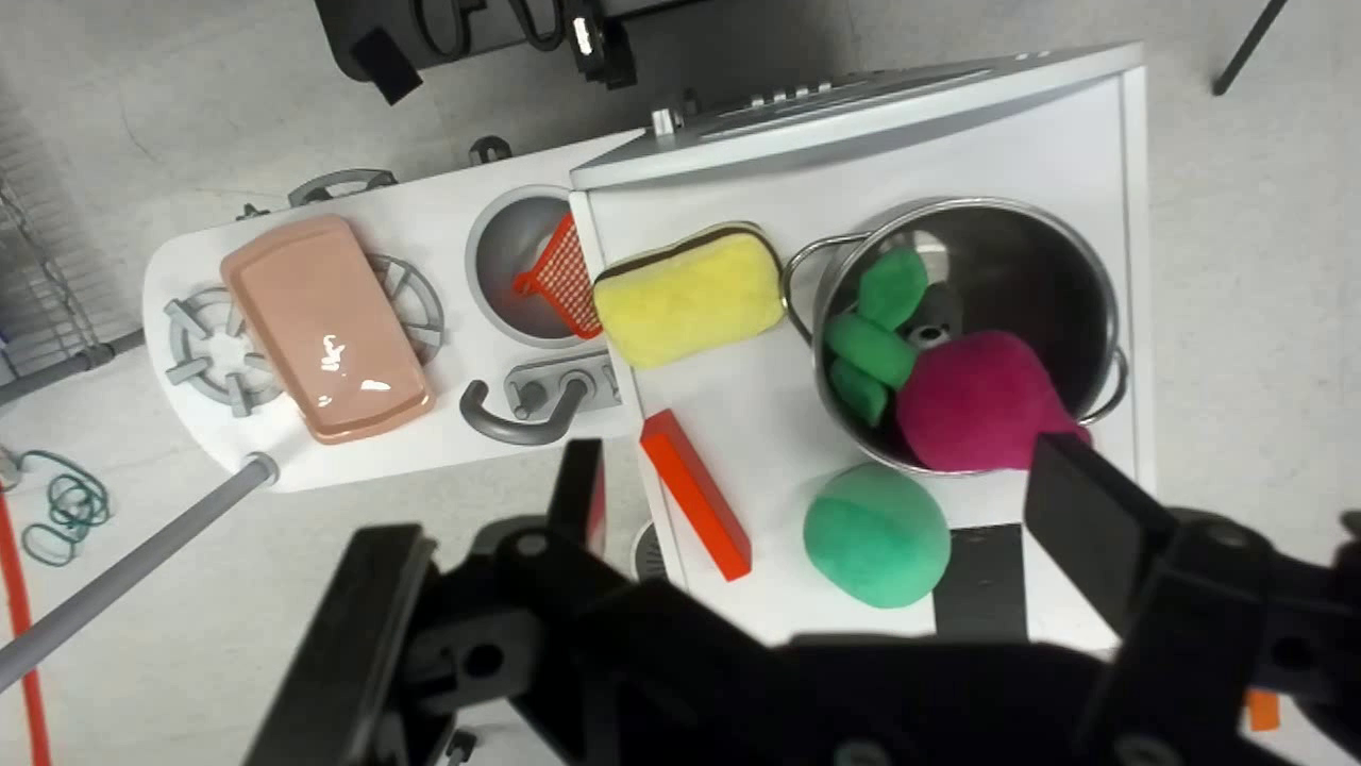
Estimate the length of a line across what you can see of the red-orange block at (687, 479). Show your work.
True size ≈ 9.4 cm
Edges: (650, 418), (746, 575)
Size in pixels = √((746 - 650)² + (575 - 418)²) = 184 px
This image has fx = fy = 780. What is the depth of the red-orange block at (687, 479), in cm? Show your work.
Depth = focal length × true size / size in pixels = 780 × 9.4 / 184 = 39.8 cm
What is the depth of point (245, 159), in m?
1.222
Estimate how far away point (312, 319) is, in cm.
78.3
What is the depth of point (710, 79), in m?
1.073
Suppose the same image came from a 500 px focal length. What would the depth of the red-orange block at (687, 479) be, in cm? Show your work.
Depth = focal length × true size / size in pixels = 500 × 9.4 / 184 = 25.5 cm
